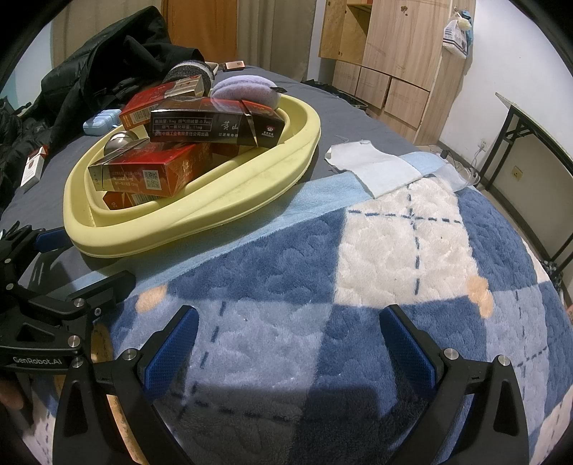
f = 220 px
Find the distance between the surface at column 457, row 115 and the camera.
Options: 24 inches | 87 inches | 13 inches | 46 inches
46 inches
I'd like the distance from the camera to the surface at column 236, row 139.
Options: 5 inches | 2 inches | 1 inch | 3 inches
5 inches
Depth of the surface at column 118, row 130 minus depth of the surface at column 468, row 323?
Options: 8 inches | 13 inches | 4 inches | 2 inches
4 inches
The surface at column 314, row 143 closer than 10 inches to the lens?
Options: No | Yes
Yes
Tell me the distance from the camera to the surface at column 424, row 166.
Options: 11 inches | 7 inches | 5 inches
7 inches
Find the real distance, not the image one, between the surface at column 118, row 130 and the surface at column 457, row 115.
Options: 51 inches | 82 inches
82 inches
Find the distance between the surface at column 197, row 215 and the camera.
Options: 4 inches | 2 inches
4 inches
